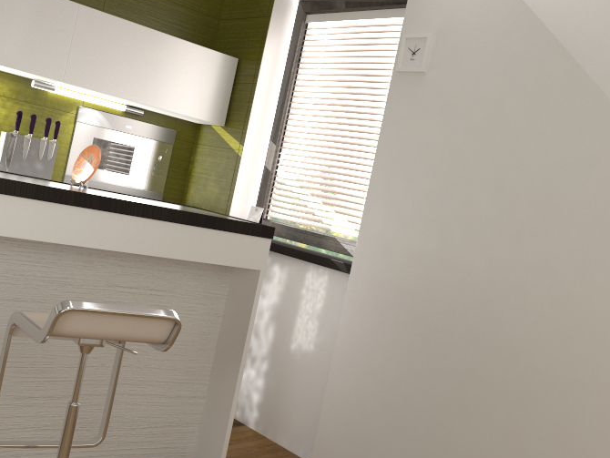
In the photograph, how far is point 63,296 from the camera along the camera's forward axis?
3.19 meters

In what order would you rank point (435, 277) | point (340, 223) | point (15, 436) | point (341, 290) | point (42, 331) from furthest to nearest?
1. point (340, 223)
2. point (341, 290)
3. point (435, 277)
4. point (15, 436)
5. point (42, 331)

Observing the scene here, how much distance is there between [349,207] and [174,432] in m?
1.52

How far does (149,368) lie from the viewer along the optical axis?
3491 mm

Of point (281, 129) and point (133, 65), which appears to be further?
point (281, 129)

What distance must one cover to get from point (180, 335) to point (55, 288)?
0.63m

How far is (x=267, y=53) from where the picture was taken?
4.89 meters

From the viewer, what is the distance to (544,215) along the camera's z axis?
10.2 ft

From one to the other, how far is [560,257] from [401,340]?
86 centimetres

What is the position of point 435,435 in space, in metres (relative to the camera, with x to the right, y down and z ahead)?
(0.54, 0.86, 3.36)

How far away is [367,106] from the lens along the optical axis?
14.4 feet

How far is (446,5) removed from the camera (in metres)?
3.64

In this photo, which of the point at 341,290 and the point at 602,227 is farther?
the point at 341,290

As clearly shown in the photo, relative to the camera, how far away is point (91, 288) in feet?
10.7

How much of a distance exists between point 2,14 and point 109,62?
617 mm

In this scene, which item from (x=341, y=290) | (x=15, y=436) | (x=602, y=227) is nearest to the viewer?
(x=602, y=227)

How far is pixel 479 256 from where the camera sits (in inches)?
130

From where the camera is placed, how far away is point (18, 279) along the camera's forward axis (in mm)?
3071

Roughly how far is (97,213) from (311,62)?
219 cm

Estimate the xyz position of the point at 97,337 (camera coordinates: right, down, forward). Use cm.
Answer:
(-62, 32, 246)

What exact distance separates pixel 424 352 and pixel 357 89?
1005cm

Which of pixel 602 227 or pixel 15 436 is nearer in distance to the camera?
pixel 602 227

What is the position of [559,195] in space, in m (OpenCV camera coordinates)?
(0.98, -0.13, 3.06)
